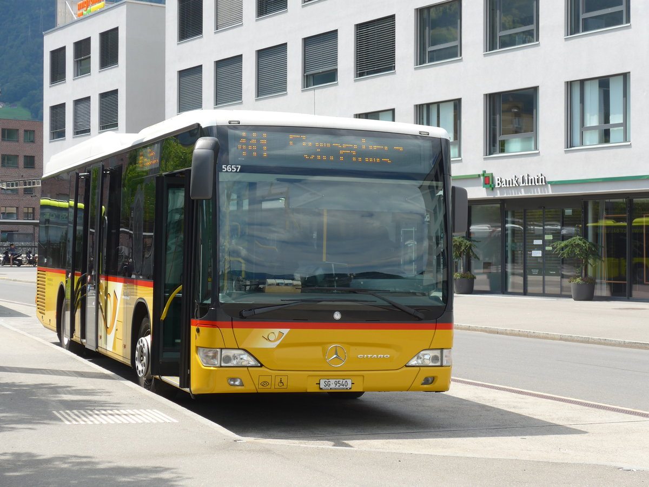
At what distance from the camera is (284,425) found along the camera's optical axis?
890 cm

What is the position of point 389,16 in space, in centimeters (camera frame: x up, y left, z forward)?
(863, -246, 3603)

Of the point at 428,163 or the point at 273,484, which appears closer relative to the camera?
the point at 273,484

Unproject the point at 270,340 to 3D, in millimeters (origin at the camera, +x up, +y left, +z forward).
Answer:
(-848, 478, 8328)

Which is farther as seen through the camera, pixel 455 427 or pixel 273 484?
pixel 455 427

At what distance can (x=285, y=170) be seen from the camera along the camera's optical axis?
863cm

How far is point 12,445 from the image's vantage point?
693 centimetres

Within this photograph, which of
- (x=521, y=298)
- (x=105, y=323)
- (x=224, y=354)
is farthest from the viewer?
(x=521, y=298)

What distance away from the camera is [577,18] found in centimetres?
2975

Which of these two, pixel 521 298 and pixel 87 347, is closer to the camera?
pixel 87 347

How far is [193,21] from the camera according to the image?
153ft

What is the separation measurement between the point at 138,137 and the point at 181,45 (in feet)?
122

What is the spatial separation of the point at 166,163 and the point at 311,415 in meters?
2.95

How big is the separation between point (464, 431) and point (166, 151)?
4066 mm

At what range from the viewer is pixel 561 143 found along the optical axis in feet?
98.7

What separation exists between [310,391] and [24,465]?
2854 mm

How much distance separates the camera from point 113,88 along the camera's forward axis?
171ft

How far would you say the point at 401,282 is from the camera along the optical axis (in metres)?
8.72

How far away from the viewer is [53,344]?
559 inches

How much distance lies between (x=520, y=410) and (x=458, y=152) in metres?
24.8

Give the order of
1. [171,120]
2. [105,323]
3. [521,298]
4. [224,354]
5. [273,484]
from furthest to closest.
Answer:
[521,298]
[105,323]
[171,120]
[224,354]
[273,484]

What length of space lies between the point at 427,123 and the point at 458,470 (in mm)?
28877

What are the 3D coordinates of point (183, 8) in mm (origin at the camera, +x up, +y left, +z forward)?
(11731, 7033, 47312)
